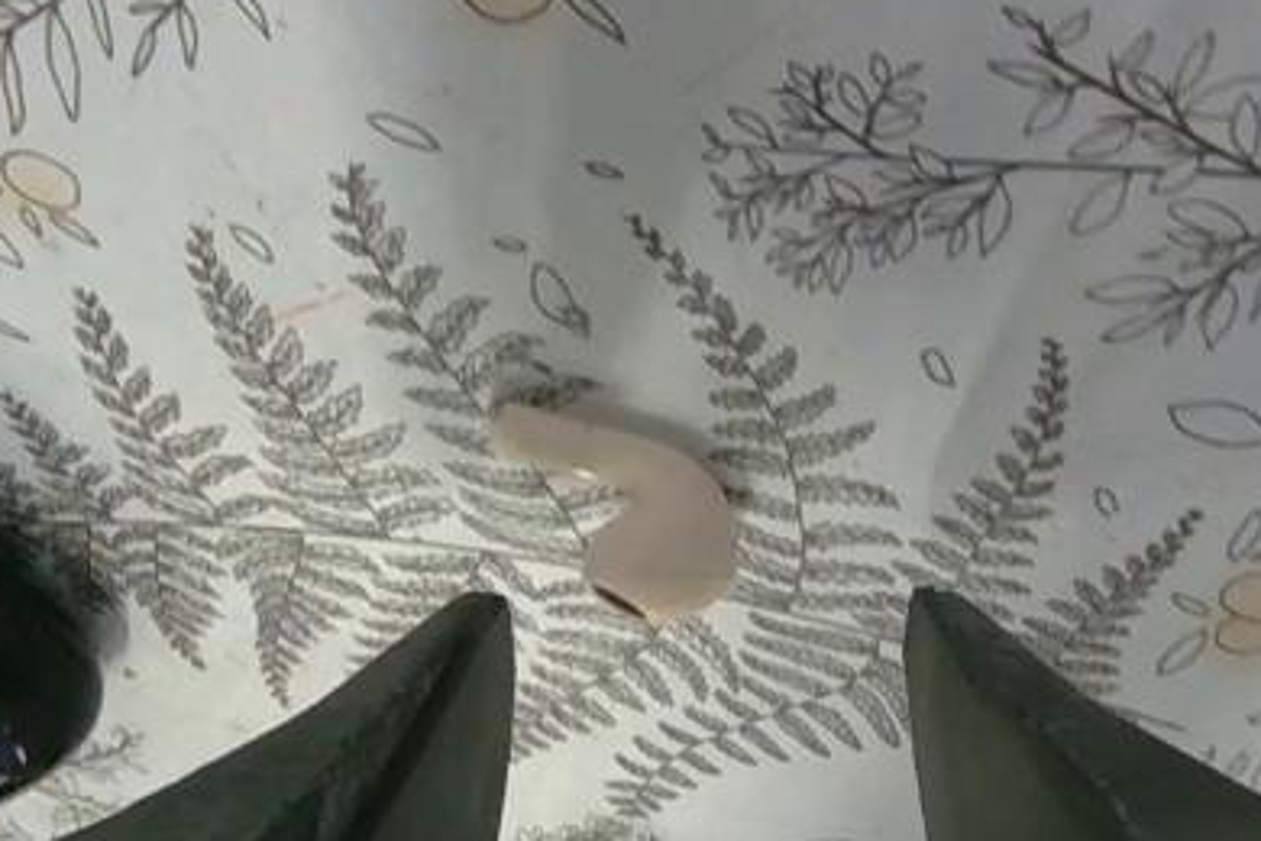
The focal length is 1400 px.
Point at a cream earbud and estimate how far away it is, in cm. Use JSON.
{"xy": [667, 545], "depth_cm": 15.2}
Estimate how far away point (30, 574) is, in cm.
18.4
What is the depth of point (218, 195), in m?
0.141
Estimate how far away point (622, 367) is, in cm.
14.9
